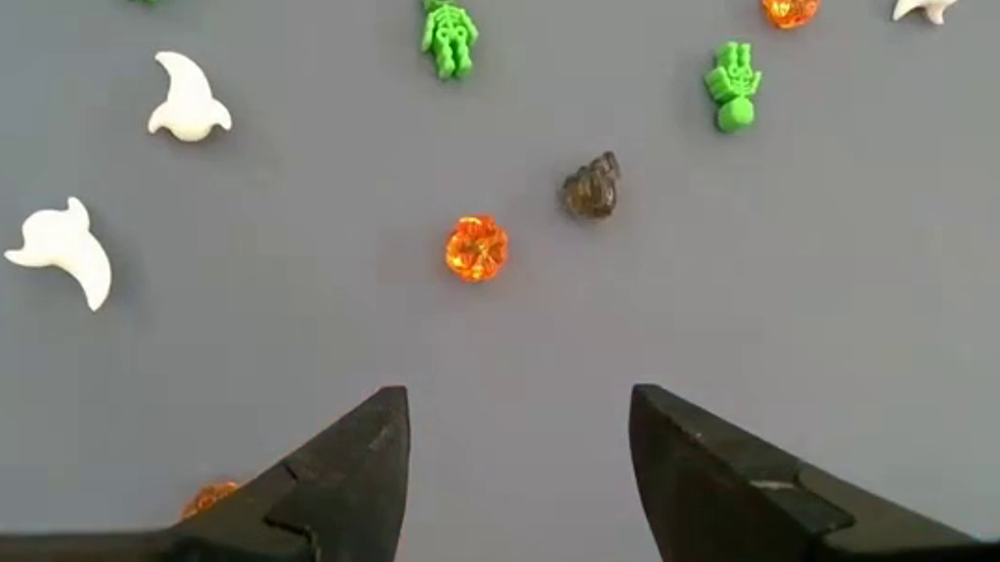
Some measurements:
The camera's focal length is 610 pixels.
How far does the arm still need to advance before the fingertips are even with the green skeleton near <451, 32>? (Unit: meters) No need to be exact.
Still 0.14 meters.
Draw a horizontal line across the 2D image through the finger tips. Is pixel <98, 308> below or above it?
In the 2D image, pixel <98, 308> is above the finger tips.
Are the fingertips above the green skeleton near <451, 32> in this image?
No.
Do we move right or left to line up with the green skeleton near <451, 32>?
Going by the photo, left.
